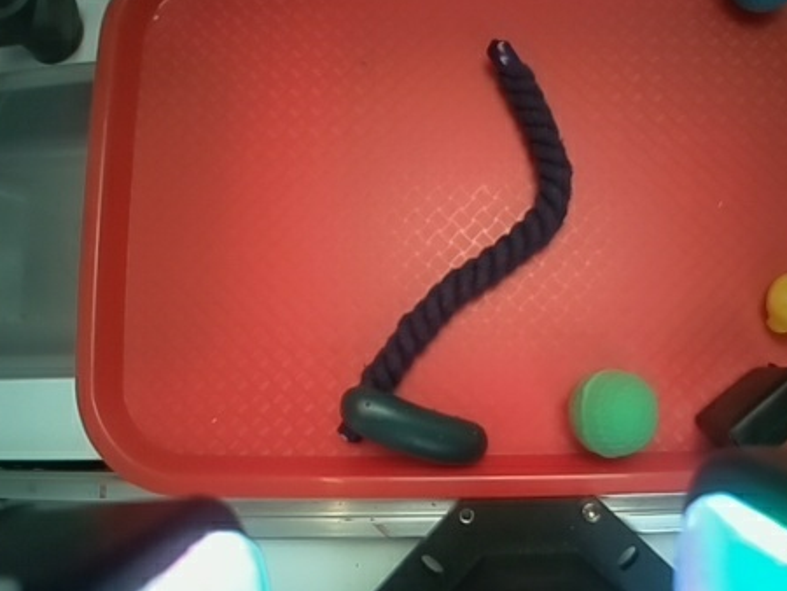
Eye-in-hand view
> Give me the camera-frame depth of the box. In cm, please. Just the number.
24.6
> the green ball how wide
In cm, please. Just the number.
4.1
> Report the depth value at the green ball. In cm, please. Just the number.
26.6
